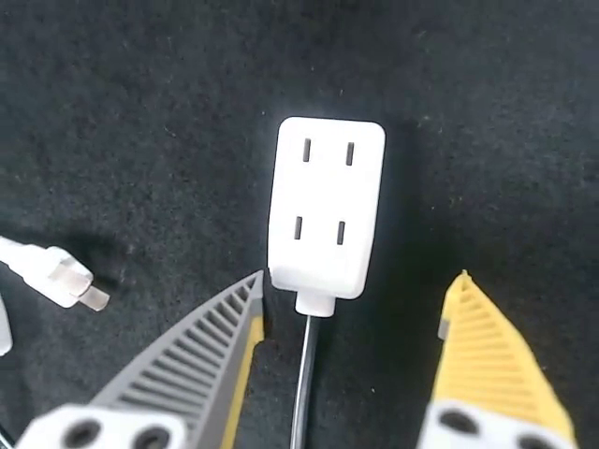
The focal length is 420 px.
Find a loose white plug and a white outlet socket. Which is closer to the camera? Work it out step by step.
Loose white plug: at (65, 282), depth ~ 14.3 cm
White outlet socket: at (327, 215), depth ~ 11.7 cm
Comparison: 11.7 < 14.3
Closer to the camera: white outlet socket
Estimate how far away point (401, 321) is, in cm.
13.6
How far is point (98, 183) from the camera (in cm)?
15.9
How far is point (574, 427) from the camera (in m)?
0.13
